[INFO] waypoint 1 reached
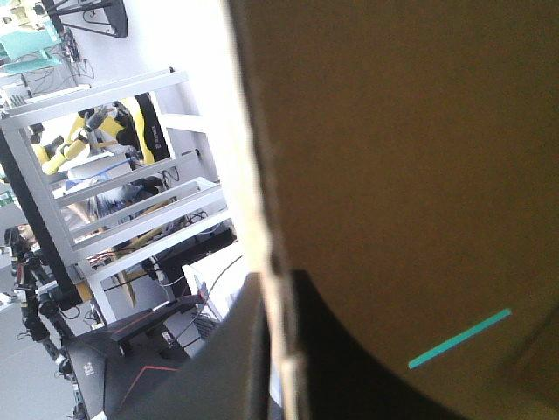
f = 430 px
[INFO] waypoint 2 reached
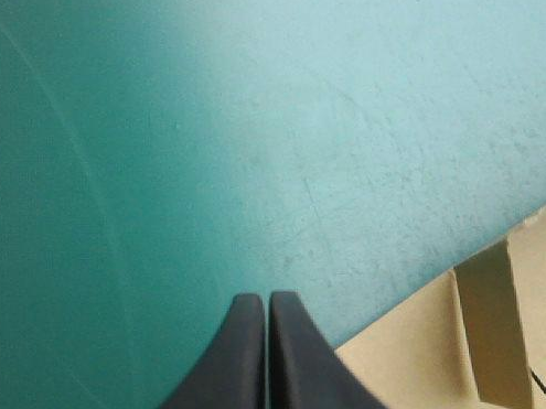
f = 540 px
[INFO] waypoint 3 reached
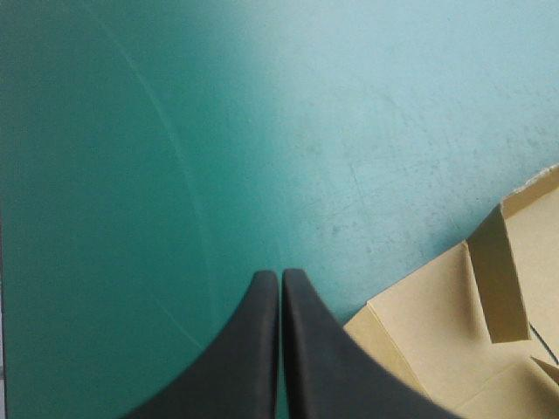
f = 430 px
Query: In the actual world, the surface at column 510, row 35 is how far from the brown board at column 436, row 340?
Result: Approximately 0.29 meters.
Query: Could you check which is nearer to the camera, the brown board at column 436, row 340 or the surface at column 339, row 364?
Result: The surface at column 339, row 364.
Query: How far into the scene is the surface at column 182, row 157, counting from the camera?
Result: Approximately 0.41 meters.
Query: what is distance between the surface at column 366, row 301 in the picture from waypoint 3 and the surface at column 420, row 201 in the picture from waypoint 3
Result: Approximately 0.10 meters.
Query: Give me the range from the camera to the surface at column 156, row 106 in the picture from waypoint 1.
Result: Approximately 3.40 meters.
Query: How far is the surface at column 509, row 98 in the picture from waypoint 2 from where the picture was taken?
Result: Approximately 0.42 meters.
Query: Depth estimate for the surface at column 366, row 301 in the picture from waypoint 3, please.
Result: Approximately 0.37 meters.
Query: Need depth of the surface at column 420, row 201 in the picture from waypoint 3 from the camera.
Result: Approximately 0.39 meters.
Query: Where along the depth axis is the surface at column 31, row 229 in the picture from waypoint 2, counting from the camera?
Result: Approximately 0.40 meters.
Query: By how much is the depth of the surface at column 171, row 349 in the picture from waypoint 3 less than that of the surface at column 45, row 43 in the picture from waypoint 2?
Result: 0.06 meters.
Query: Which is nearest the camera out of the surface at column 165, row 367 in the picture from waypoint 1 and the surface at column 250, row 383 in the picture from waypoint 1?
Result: The surface at column 250, row 383 in the picture from waypoint 1.
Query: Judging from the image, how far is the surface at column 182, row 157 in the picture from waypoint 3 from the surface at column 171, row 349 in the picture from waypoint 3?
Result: Approximately 0.17 meters.
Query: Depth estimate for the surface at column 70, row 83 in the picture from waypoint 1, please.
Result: Approximately 5.72 meters.
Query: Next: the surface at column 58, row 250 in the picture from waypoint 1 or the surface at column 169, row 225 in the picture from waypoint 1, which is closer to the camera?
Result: The surface at column 58, row 250 in the picture from waypoint 1.
